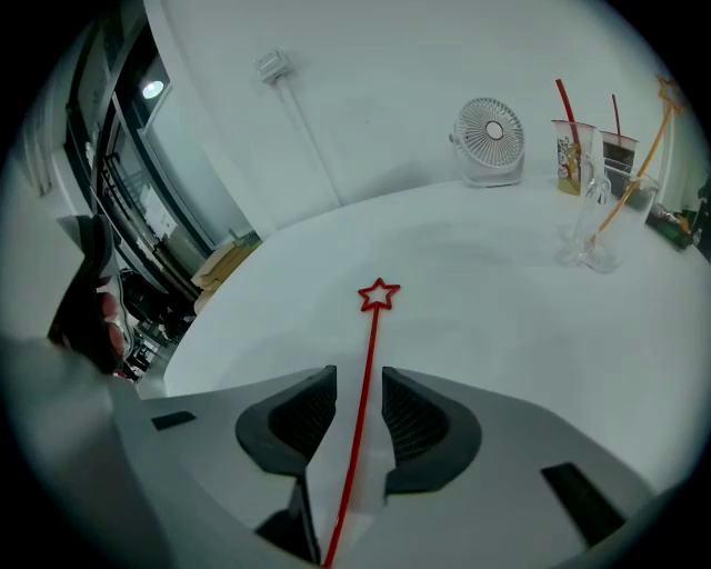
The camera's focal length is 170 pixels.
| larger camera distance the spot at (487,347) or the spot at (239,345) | The spot at (239,345). |
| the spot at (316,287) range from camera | 22.2 cm. |
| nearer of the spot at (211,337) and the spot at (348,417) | The spot at (348,417). |
